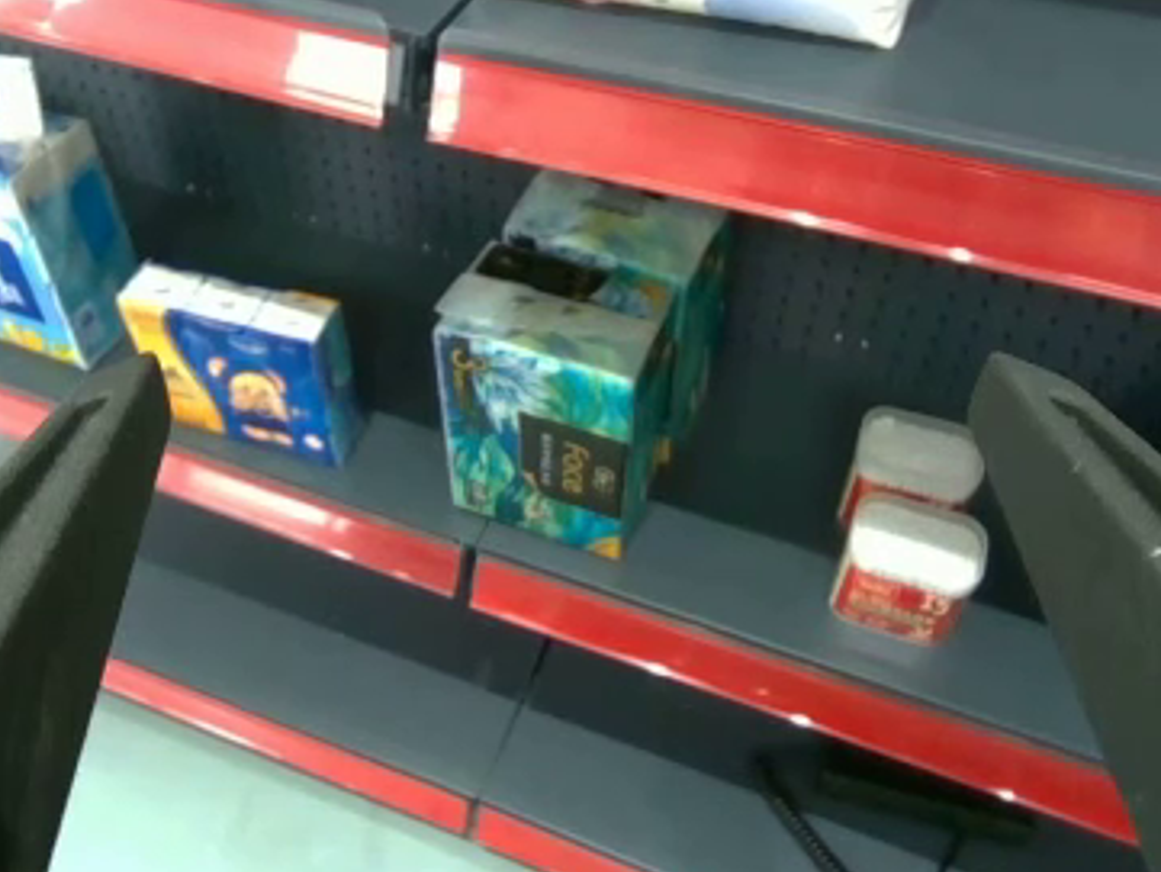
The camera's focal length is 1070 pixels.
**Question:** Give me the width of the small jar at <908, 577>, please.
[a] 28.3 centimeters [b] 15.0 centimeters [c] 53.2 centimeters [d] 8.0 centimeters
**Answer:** [d]

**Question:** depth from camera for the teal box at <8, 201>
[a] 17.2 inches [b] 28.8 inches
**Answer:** [b]

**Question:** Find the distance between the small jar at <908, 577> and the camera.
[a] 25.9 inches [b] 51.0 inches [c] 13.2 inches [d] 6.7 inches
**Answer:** [a]

